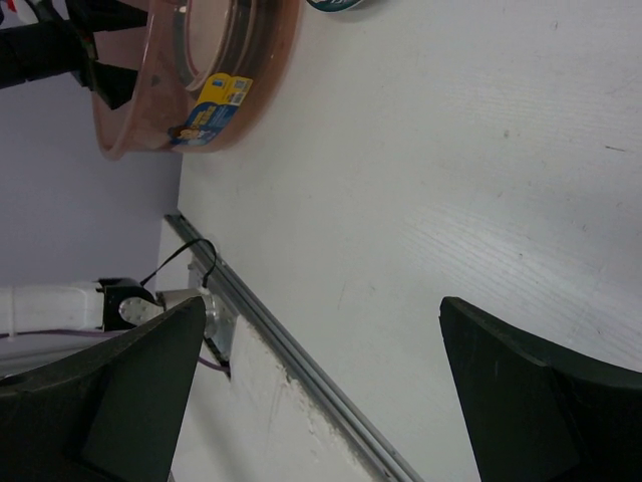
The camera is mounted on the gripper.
How much space is there between your fingertips and the metal rail near (366, 439) (centimetres)?

26.6

